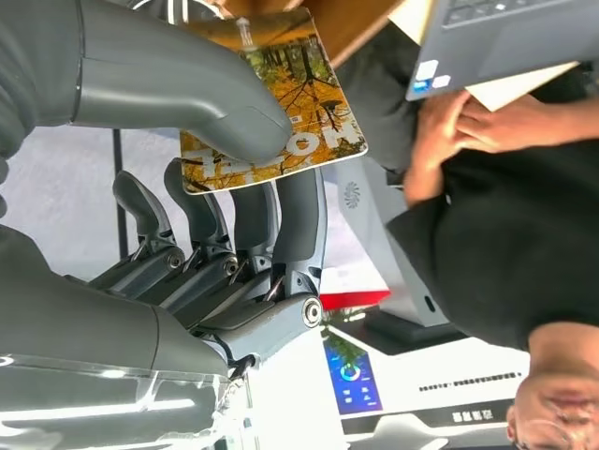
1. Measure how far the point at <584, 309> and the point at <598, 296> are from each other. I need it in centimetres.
2.4 centimeters
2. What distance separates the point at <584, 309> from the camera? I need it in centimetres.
54.7 centimeters
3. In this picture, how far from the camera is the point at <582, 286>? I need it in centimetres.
54.7 centimeters
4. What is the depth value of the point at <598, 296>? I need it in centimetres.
54.1 centimeters
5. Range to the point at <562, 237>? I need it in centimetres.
55.7 centimeters
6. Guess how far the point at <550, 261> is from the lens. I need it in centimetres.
56.3 centimeters
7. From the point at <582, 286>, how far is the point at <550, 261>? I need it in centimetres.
4.8 centimeters
